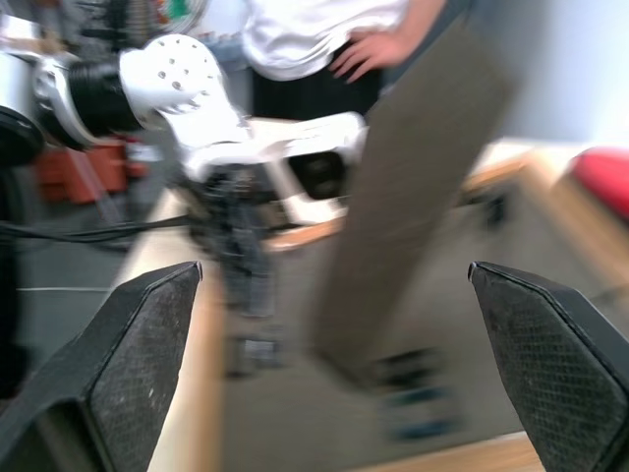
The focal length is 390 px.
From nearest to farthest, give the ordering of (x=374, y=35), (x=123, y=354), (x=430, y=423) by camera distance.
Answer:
(x=123, y=354) < (x=430, y=423) < (x=374, y=35)

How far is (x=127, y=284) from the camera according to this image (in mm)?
80

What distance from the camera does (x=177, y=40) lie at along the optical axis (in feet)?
0.921

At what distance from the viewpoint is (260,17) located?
850mm

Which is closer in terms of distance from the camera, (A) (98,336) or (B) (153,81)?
(A) (98,336)

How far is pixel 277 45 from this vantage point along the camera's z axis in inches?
33.97

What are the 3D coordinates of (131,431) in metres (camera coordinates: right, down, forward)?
(-0.030, 0.033, 0.064)

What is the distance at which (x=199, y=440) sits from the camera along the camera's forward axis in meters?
0.212

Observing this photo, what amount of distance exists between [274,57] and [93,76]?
2.170 ft

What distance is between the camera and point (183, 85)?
10.91 inches

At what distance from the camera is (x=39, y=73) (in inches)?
11.06

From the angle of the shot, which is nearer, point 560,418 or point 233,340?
point 560,418

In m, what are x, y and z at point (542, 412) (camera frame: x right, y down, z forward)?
(0.044, 0.033, 0.073)

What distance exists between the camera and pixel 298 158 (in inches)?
9.44

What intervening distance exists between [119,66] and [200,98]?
0.204 feet

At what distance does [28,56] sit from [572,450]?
37.4 centimetres

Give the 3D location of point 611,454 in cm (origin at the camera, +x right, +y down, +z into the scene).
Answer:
(4.7, 3.4, 6.0)

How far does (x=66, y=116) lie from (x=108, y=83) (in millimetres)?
40

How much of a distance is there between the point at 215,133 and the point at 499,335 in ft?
0.784

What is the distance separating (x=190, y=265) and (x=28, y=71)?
0.934 ft

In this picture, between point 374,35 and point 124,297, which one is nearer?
point 124,297

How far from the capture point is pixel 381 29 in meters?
0.847

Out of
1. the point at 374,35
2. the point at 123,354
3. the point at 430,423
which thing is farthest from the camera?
the point at 374,35
